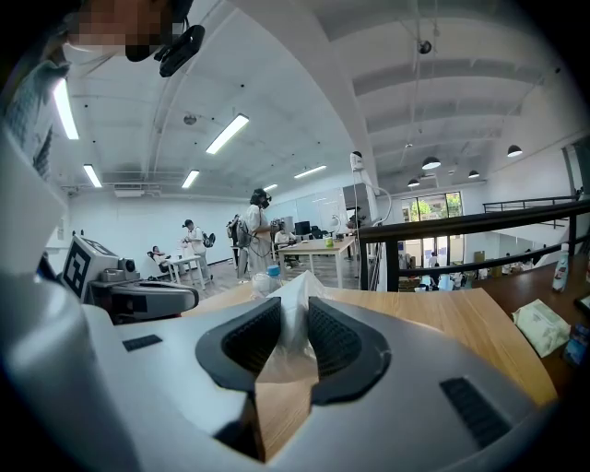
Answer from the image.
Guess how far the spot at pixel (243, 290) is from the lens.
It's roughly 74.2 cm from the lens.
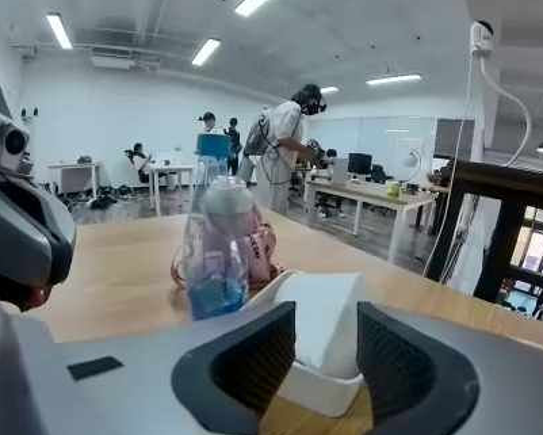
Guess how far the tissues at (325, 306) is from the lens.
It's roughly 16.5 cm from the lens.
